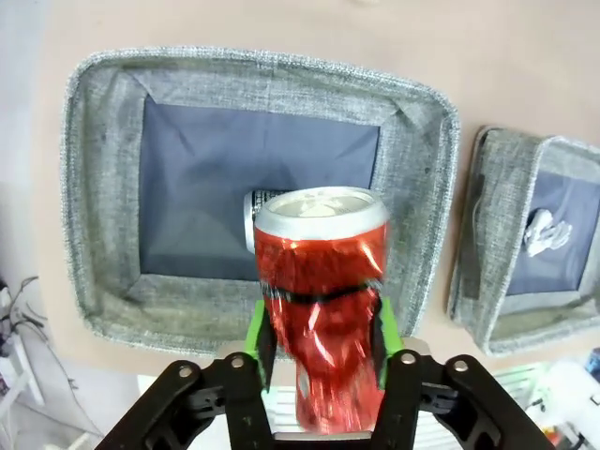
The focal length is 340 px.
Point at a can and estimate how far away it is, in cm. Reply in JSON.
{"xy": [321, 272], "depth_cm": 11.6}
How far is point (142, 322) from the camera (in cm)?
27.2
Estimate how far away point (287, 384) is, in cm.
36.0
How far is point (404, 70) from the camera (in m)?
0.282
